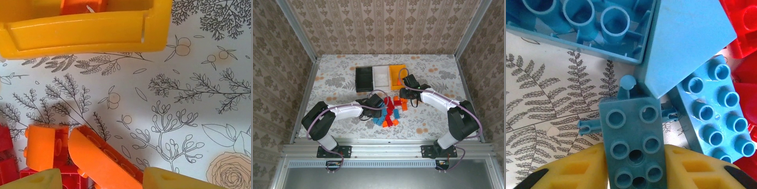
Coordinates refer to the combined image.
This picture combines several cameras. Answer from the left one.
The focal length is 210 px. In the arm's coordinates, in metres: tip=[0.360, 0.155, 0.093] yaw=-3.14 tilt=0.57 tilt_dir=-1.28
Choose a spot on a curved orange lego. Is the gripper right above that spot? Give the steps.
Curved orange lego: at (109, 165)
Spot straight below the gripper: (115, 157)
Error right in the picture: about -0.004 m
Error up in the picture: about -0.005 m
Picture right, in the arm's axes = (cos(yaw), sin(yaw)) = (cos(-3.14), sin(-3.14)) = (-1.000, -0.002)
Picture up, in the arm's axes = (-sin(yaw), cos(yaw)) = (0.002, -1.000)
Move = error right * picture right + error up * picture up = -0.004 * (-1.000, -0.002) + (-0.005) * (0.002, -1.000) = (0.004, 0.005) m
Target = tip + move = (0.360, 0.155) + (0.004, 0.005) = (0.364, 0.160) m
Distance to move = sqrt(0.004^2 + 0.005^2) = 0.006 m
Lined up (within 0.02 m)? 0.006 < 0.02, so yes
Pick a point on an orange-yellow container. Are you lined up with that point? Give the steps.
Orange-yellow container: at (76, 31)
Spot straight below the gripper: (115, 157)
Error right in the picture: about -0.022 m
Error up in the picture: about 0.083 m
Picture right, in the arm's axes = (cos(yaw), sin(yaw)) = (cos(-3.14), sin(-3.14)) = (-1.000, -0.002)
Picture up, in the arm's axes = (-sin(yaw), cos(yaw)) = (0.002, -1.000)
Move = error right * picture right + error up * picture up = -0.022 * (-1.000, -0.002) + 0.083 * (0.002, -1.000) = (0.022, -0.083) m
Target = tip + move = (0.360, 0.155) + (0.022, -0.083) = (0.382, 0.072) m
Distance to move = sqrt(0.022^2 + (-0.083)^2) = 0.086 m
Lined up (within 0.02 m)? 0.086 >= 0.02, so no
